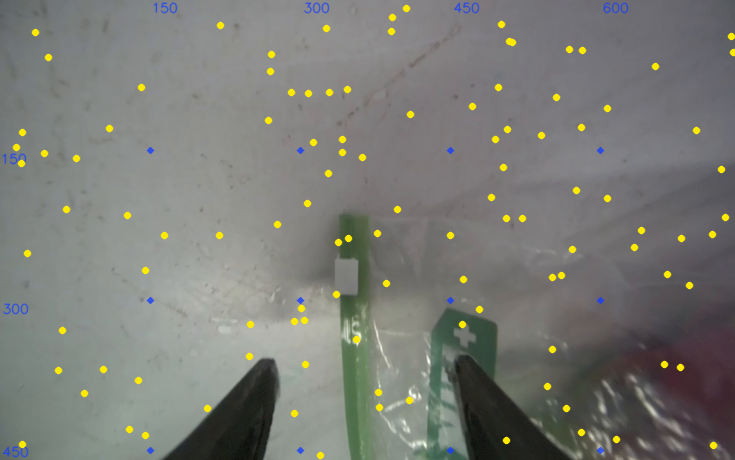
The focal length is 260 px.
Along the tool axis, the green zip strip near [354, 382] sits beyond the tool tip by 21 mm.
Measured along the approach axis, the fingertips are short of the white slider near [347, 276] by 29 mm.
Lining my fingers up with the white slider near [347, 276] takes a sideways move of 8 mm left.
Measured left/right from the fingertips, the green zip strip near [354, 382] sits 5 mm left.
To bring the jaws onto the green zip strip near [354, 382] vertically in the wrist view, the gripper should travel 37 mm down.
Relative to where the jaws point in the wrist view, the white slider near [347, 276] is 19 mm up.
